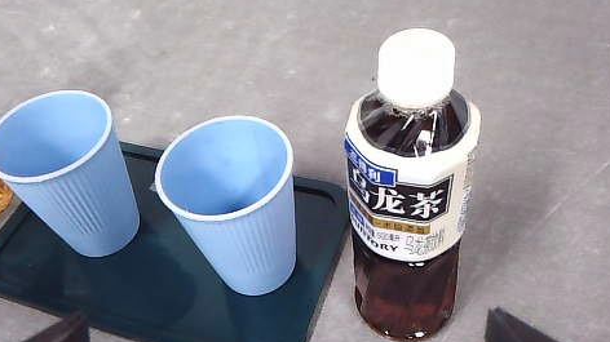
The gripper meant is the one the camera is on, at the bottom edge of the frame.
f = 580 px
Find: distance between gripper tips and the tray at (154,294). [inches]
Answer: 12.2 inches
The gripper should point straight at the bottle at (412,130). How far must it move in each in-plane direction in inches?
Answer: right: 2.1 inches; up: 0.3 inches
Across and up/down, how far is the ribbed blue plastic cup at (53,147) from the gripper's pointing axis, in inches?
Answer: left: 6.6 inches; down: 2.0 inches
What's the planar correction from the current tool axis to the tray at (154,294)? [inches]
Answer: left: 3.7 inches; down: 5.8 inches
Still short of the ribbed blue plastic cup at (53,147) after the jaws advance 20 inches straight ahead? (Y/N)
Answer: N
